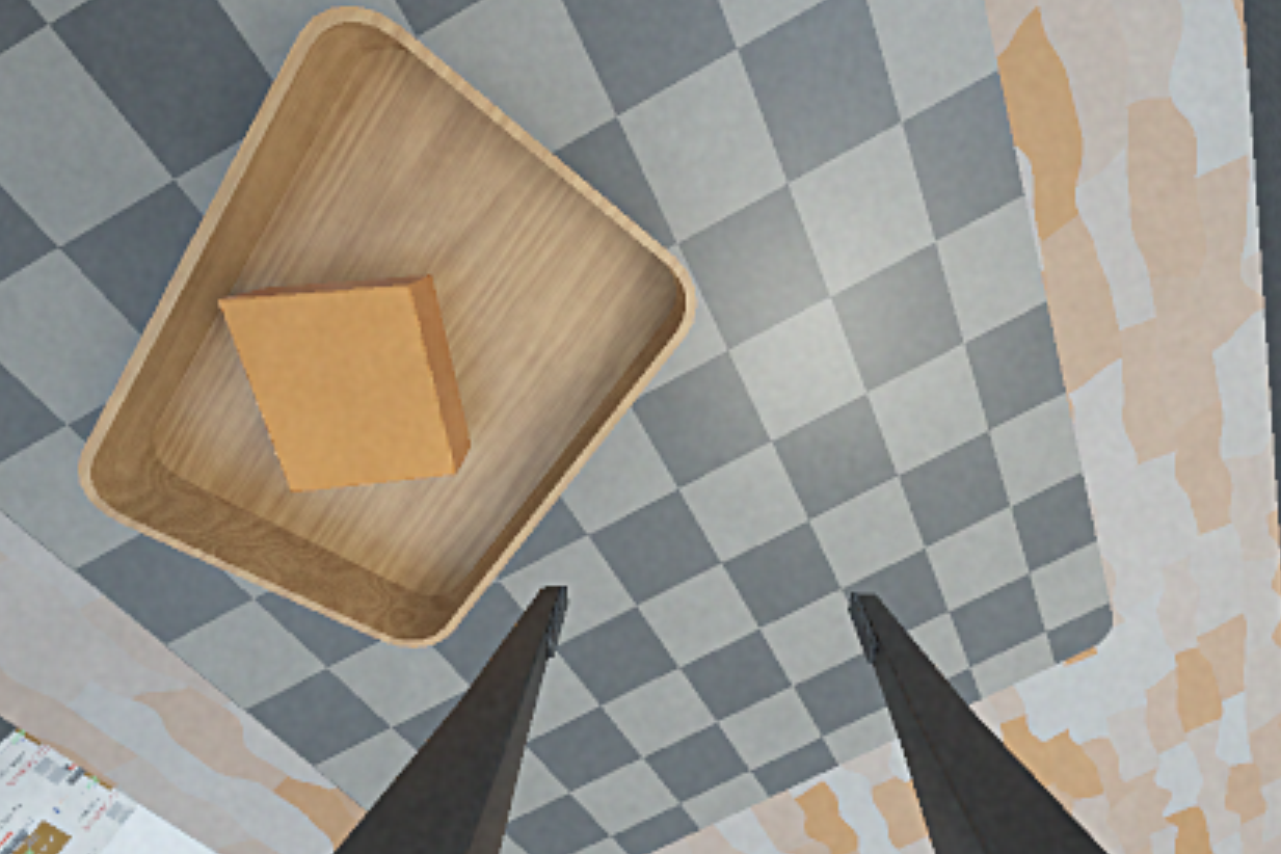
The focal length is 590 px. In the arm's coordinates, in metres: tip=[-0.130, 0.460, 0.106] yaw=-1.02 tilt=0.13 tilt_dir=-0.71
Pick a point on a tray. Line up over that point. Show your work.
Tray: at (509, 310)
Spot straight below the gripper: (667, 441)
Error right in the image ≈ -0.067 m
Error up in the image ≈ 0.061 m
Image right, in the arm's axes = (cos(yaw), sin(yaw)) = (cos(-1.02), sin(-1.02)) = (0.523, -0.852)
Image up, in the arm's axes = (-sin(yaw), cos(yaw)) = (0.852, 0.523)
Move = error right × image right + error up × image up = -0.067 × (0.523, -0.852) + 0.061 × (0.852, 0.523) = (0.017, 0.089) m
Goal = tip + move = (-0.130, 0.460) + (0.017, 0.089) = (-0.113, 0.549) m
Length of the move = √(0.017² + 0.089²) = 0.091 m
Already lined up (within 0.02 m)? 0.091 ≥ 0.02, so no
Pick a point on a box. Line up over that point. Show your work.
Box: at (353, 381)
Spot straight below the gripper: (667, 441)
Error right in the image ≈ -0.119 m
Error up in the image ≈ 0.039 m
Image right, in the arm's axes = (cos(yaw), sin(yaw)) = (cos(-1.02), sin(-1.02)) = (0.523, -0.852)
Image up, in the arm's axes = (-sin(yaw), cos(yaw)) = (0.852, 0.523)
Move = error right × image right + error up × image up = -0.119 × (0.523, -0.852) + 0.039 × (0.852, 0.523) = (-0.029, 0.122) m
Goal = tip + move = (-0.130, 0.460) + (-0.029, 0.122) = (-0.159, 0.582) m
Length of the move = √((-0.029)² + 0.122²) = 0.125 m
Already lined up (within 0.02 m)? 0.125 ≥ 0.02, so no
